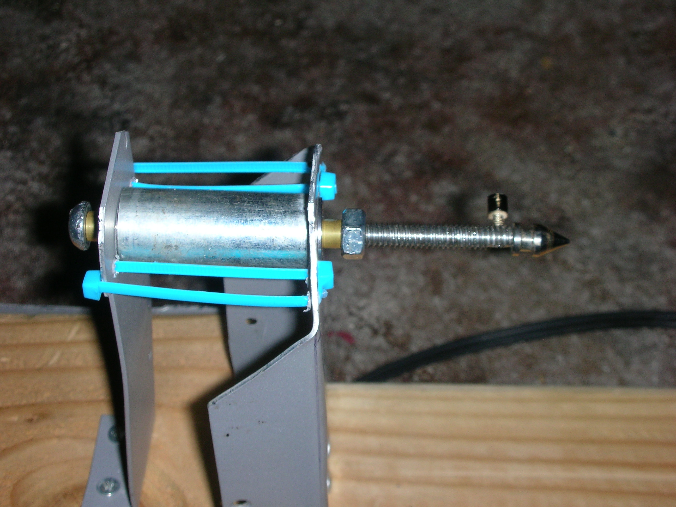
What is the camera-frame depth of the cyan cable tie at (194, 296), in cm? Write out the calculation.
Opposite edges: (83, 287), (307, 296)
Physical size across the view: about 5.0 cm
Size in the image = sqrt((307 - 83)^2 + (296 - 287)^2) = 224 px
Focal length: about 1420 px
Depth = focal length * physical size / size in the image = 1420 * 5.0 / 224 = 31.7 cm
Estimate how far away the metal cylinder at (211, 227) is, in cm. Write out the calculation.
Opposite edges: (116, 223), (307, 232)
Physical size across the view: about 4.5 cm
Size in the image = sqrt((307 - 116)^2 + (232 - 223)^2) = 191 px
Depth = focal length * physical size / size in the image = 1420 * 4.5 / 191 = 33.5 cm
